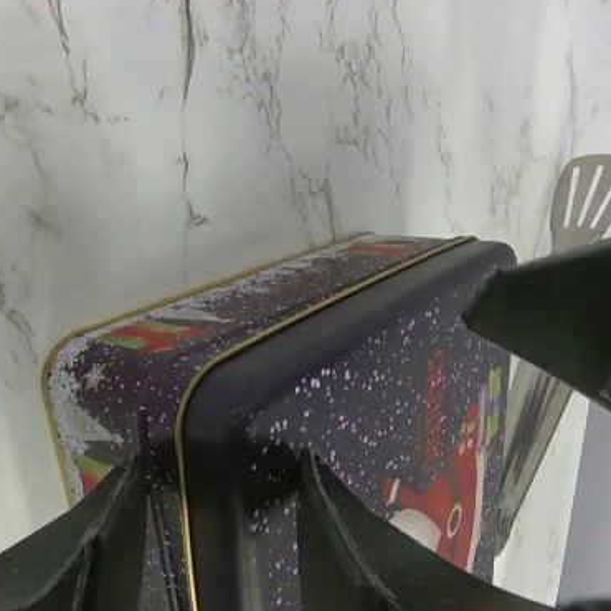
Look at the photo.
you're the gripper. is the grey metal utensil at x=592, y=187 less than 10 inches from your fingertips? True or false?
False
